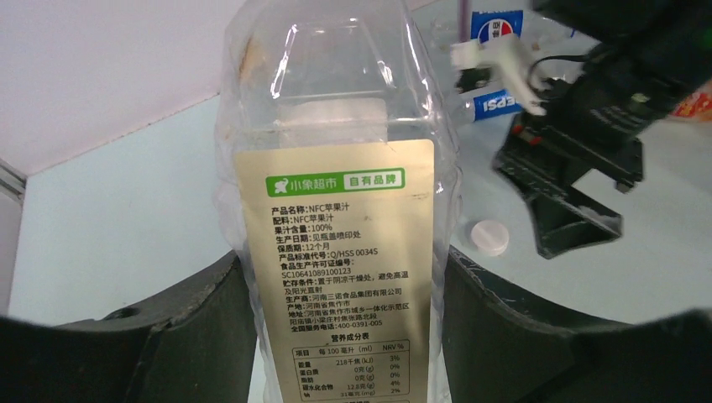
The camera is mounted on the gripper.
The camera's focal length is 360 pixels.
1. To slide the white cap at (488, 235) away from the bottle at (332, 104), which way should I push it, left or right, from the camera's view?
right
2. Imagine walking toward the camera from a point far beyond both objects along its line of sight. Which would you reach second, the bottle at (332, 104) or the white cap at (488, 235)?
the bottle
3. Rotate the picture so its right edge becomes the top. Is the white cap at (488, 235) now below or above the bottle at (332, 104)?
above
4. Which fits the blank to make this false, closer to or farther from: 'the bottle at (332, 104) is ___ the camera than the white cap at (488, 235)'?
farther from
